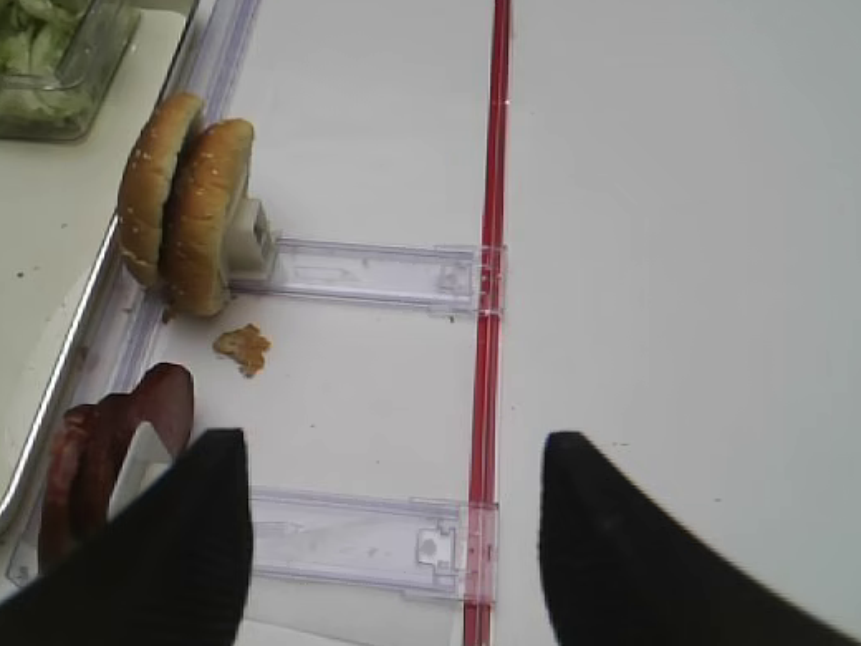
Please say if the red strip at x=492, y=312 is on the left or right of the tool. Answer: right
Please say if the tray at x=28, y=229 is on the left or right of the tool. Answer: left
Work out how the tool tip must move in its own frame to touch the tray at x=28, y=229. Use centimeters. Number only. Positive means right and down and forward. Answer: -18.2, 5.7, 28.8
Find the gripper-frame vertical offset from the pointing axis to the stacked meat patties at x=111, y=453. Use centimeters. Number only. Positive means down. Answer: 8.6
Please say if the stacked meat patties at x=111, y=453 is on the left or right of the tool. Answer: left
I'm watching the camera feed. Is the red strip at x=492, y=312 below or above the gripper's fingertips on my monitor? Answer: above
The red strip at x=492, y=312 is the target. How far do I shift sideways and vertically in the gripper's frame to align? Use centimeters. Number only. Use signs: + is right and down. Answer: 4.6, 8.2
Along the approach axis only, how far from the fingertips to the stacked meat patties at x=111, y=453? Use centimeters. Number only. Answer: 13.7
